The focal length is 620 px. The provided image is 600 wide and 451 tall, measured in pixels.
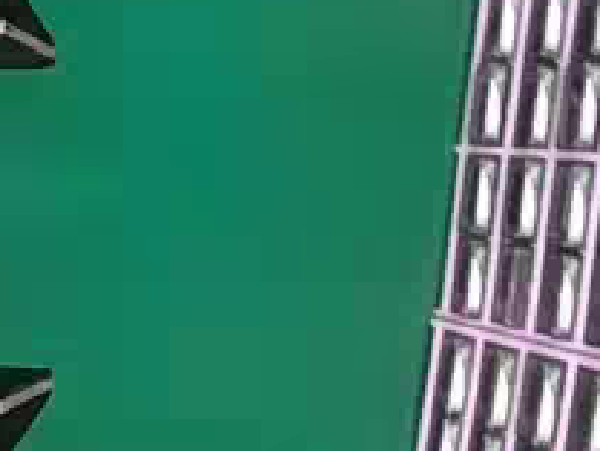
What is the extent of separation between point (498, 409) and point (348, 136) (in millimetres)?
279

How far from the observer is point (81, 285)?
35.2 centimetres

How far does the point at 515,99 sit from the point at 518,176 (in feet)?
0.23

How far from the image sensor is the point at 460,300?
585mm

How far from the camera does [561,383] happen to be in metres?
0.51

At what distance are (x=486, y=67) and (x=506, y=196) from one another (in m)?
0.12

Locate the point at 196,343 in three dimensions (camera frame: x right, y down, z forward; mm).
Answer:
(-68, 78, 412)

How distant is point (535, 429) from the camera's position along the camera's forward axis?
52.7 centimetres

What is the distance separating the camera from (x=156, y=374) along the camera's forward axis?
393 millimetres

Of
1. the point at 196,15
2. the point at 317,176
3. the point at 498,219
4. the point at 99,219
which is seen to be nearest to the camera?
the point at 99,219

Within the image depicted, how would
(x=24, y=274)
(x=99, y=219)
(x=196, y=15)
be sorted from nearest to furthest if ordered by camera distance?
(x=24, y=274), (x=99, y=219), (x=196, y=15)

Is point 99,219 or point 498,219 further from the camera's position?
point 498,219

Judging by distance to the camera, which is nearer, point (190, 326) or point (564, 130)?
point (190, 326)

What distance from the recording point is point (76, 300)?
352mm

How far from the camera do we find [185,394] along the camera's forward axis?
1.351ft

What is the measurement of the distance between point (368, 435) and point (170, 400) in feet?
0.73

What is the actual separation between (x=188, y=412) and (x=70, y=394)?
0.09 meters

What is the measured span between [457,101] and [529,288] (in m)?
0.19

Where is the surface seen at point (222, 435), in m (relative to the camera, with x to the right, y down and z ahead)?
(-0.054, 0.147, 0.437)

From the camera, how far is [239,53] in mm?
404

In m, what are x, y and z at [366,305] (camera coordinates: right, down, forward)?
(0.057, 0.069, 0.532)

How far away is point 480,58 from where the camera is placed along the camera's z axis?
0.57 meters
